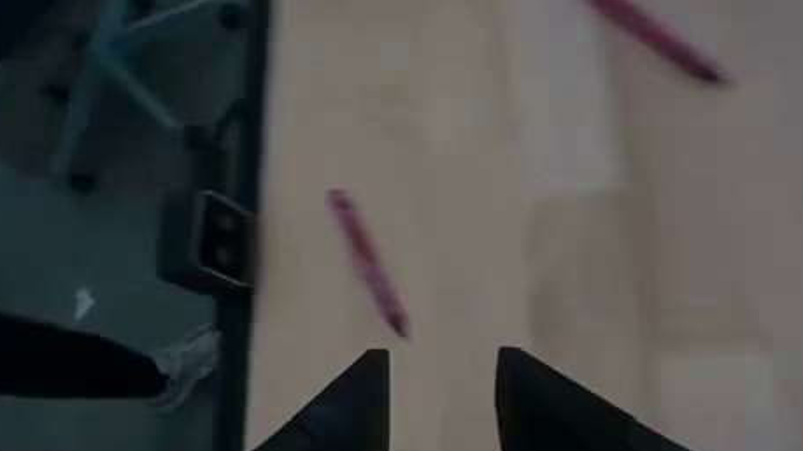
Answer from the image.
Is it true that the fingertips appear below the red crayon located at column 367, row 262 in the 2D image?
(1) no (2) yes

(2)

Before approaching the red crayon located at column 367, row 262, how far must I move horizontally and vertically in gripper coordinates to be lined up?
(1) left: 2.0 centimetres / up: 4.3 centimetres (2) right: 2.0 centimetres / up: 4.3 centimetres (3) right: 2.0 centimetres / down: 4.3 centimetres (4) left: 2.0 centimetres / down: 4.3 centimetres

(4)

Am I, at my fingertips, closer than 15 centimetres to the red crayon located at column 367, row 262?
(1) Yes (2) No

(2)

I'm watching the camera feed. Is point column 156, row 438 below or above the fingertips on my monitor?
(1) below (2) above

(1)

